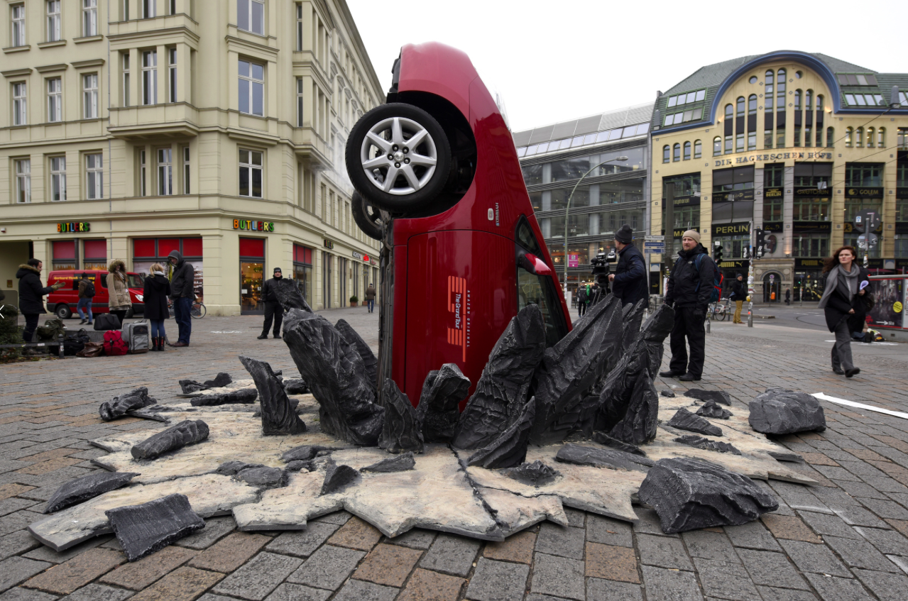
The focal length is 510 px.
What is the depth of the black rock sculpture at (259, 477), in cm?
244.7
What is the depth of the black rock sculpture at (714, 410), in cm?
424.6
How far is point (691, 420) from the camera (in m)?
3.74
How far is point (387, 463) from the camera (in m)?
2.65
